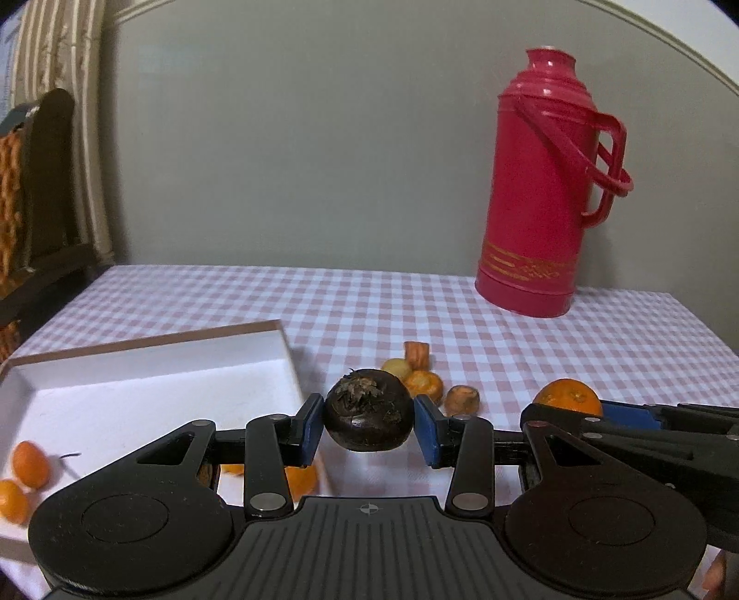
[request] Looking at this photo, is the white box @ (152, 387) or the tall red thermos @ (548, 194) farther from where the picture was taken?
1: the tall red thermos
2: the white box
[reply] 1
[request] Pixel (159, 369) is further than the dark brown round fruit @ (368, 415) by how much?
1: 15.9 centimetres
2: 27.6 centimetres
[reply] 1
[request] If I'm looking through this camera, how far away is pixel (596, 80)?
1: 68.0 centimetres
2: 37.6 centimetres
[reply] 2
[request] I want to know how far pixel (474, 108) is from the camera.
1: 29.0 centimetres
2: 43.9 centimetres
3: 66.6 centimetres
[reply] 2
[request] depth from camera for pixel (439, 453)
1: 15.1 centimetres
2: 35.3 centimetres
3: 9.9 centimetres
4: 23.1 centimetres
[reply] 3
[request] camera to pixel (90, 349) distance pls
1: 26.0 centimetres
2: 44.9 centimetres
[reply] 1
